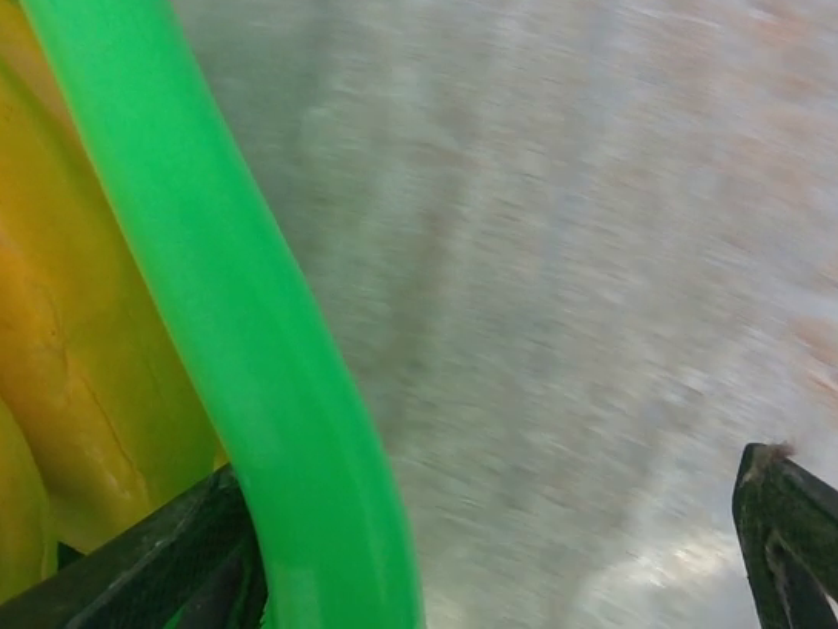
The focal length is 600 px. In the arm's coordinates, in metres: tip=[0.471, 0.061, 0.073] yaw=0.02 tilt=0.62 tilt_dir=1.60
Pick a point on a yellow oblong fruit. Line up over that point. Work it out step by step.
Yellow oblong fruit: at (96, 389)
Spot straight below the gripper: (510, 433)
Gap right in the picture ≈ -0.054 m
Gap up in the picture ≈ 0.016 m
Picture right, in the arm's axes = (cos(yaw), sin(yaw)) = (cos(0.02), sin(0.02)) = (1.000, 0.020)
Picture up, in the arm's axes = (-sin(yaw), cos(yaw)) = (-0.020, 1.000)
Move = gap right × picture right + gap up × picture up = -0.054 × (1.000, 0.020) + 0.016 × (-0.020, 1.000) = (-0.054, 0.015) m
Goal = tip + move = (0.471, 0.061) + (-0.054, 0.015) = (0.417, 0.076) m
Distance to move = √((-0.054)² + 0.015²) = 0.056 m
Lined up before moving (within 0.02 m)? 0.056 ≥ 0.02, so no
